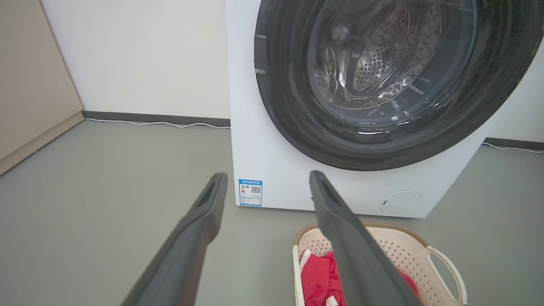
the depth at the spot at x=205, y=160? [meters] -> about 0.811 meters
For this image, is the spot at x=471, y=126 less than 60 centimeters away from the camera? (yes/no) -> yes
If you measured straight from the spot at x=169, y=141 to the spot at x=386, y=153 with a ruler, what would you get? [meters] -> about 0.824 meters
